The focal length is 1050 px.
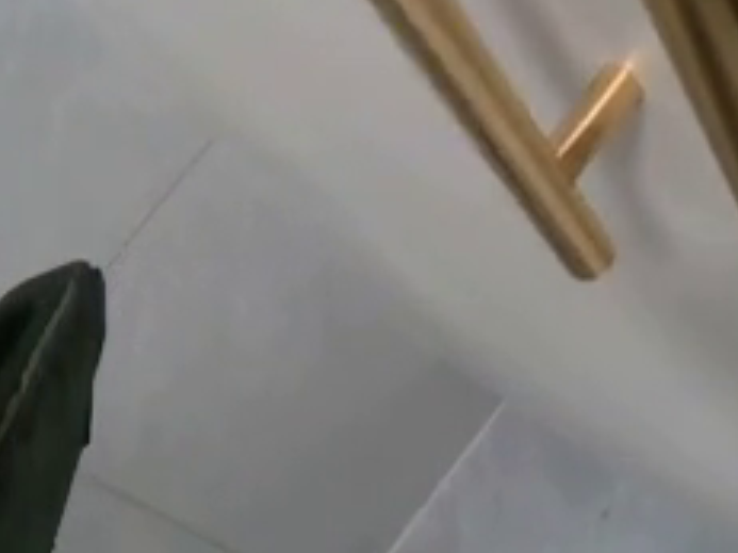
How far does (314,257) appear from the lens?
2.097ft

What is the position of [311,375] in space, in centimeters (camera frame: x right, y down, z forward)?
(-3.5, 6.5, 67.4)

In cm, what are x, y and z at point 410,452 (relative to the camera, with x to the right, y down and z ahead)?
(3.2, 12.9, 75.6)

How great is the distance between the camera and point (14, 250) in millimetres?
535

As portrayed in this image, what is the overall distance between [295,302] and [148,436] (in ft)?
0.388

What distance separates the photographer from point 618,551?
2.496 ft

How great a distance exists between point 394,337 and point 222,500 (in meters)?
0.155

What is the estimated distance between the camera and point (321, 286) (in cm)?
65.0

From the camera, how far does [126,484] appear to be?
2.075 ft

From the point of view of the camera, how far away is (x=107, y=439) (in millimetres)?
617

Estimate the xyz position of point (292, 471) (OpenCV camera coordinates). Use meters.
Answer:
(-0.049, 0.132, 0.700)

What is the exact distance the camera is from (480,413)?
2.612ft

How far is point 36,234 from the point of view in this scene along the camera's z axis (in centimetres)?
53.8

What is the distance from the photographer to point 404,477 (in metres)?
0.763

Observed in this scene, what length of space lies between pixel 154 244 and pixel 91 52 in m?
0.110
